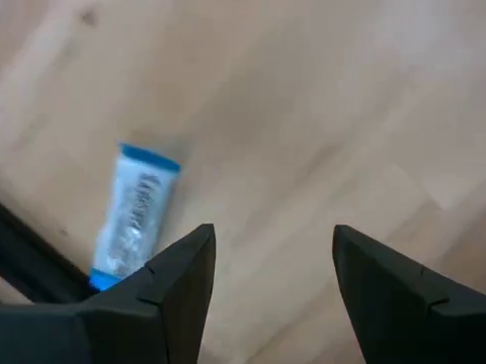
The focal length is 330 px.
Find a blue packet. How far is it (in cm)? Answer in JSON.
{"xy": [133, 219], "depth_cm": 17.2}
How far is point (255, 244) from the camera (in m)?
0.186
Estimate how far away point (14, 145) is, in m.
0.179
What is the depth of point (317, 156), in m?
0.173
